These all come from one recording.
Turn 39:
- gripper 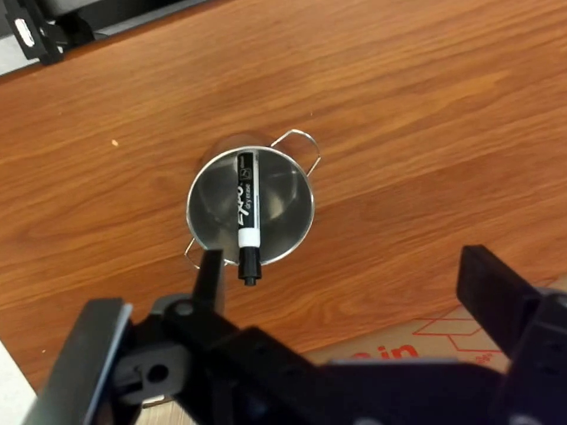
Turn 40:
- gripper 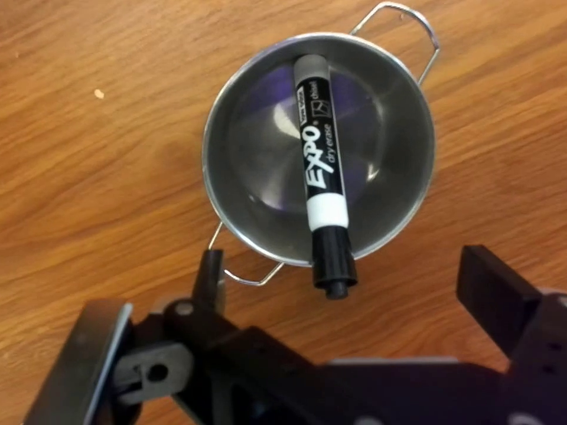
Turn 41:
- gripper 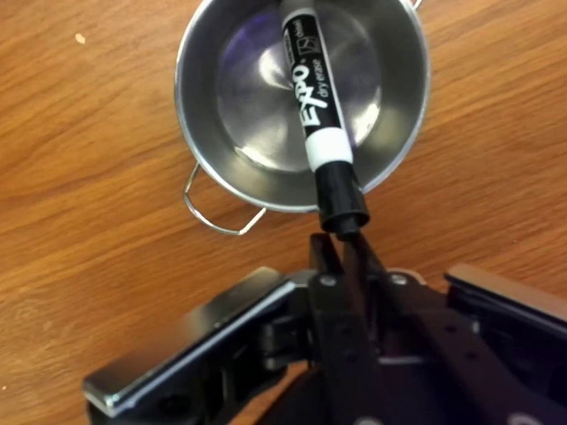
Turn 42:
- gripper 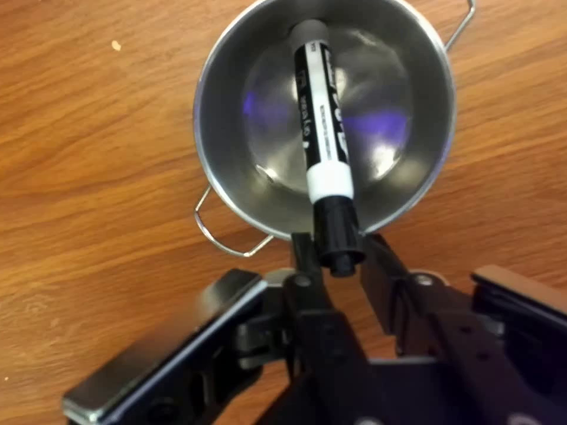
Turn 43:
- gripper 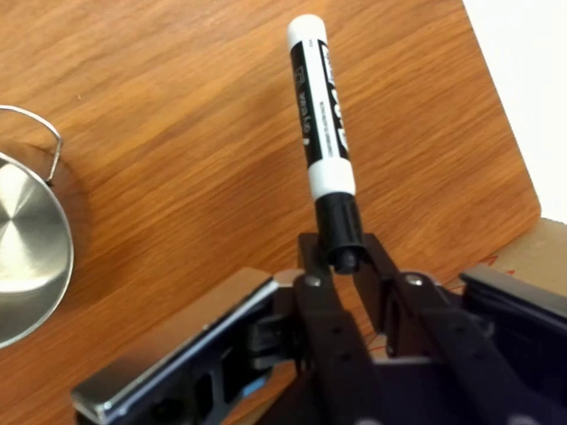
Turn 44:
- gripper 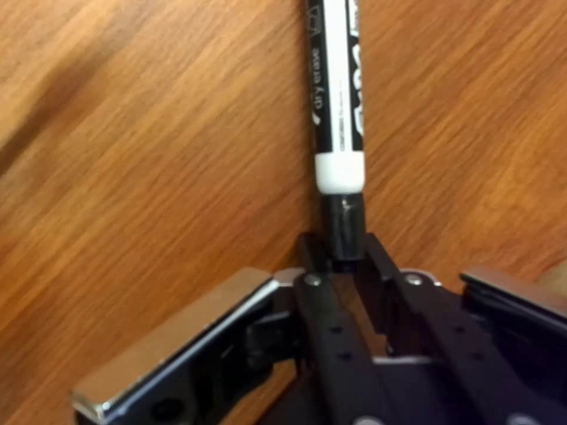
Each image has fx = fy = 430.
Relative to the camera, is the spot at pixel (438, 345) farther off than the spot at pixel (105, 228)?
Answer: Nope
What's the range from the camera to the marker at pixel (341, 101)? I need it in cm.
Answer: 15.0 cm
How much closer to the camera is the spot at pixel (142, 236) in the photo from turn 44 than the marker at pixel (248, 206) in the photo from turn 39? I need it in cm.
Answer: 16.1 cm
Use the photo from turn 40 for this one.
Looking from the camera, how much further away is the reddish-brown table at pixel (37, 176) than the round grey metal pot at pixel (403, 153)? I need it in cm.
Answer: 4.5 cm
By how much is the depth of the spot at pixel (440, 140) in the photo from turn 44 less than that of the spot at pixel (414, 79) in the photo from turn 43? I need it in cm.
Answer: 10.7 cm
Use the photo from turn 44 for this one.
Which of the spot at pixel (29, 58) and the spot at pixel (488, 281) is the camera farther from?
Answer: The spot at pixel (29, 58)
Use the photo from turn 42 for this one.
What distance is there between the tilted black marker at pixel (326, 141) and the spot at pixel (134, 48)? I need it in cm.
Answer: 13.2 cm
